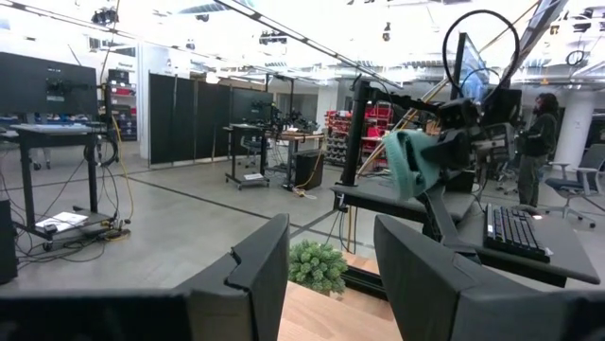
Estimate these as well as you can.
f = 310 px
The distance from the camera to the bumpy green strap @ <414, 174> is 46 centimeters.
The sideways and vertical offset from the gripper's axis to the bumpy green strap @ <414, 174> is 15 centimeters right and 10 centimeters down.
